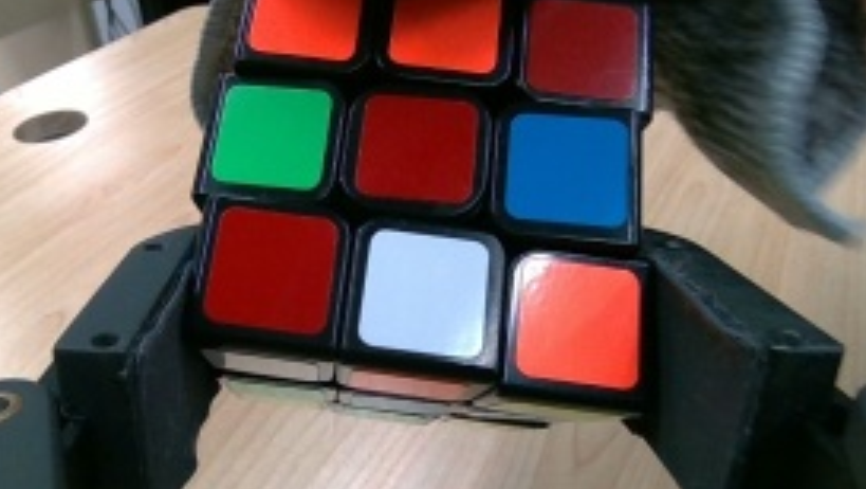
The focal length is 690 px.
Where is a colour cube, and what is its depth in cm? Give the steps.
Position in the image: (420, 271)
Opposite edges: (195, 181), (638, 202)
Apparent size = sqrt((638 - 195)**2 + (202 - 181)**2) = 443 px
Physical size ~ 5.8 cm
Depth = focal length * physical size / apparent size = 690 * 5.8 / 443 = 9.0 cm
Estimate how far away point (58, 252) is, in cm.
34.6
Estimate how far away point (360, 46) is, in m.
0.094
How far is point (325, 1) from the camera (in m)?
0.096
